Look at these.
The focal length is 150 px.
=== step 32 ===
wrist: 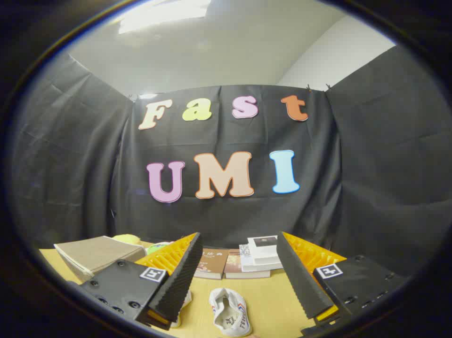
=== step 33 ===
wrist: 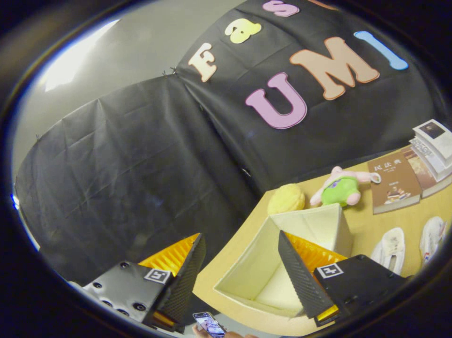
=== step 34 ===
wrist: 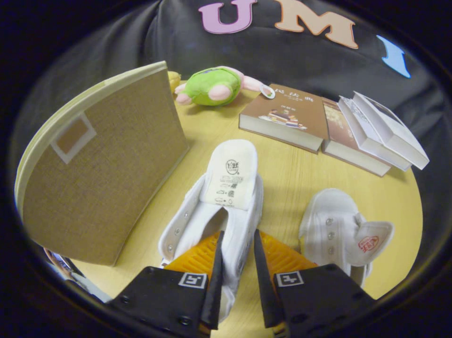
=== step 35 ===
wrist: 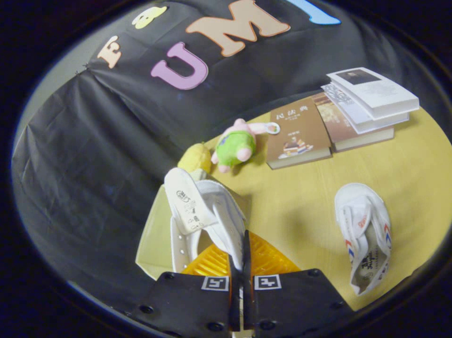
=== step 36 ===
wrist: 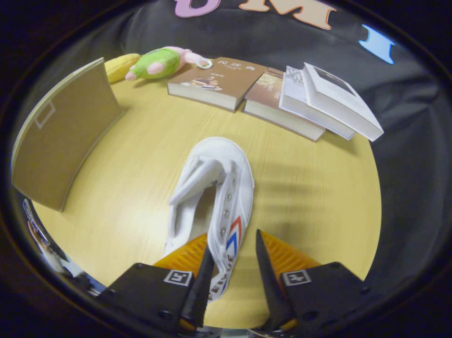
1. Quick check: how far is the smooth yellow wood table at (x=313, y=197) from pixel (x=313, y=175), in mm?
Around 46 mm, point to point.
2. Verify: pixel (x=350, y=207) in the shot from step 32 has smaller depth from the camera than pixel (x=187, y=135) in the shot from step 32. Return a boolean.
true
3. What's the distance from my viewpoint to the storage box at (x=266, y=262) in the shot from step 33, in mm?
It's 312 mm away.
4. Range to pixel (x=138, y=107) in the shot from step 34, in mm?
Roughly 140 mm.
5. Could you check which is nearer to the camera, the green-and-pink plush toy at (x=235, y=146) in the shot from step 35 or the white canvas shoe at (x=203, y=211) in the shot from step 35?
The white canvas shoe, by the look of it.
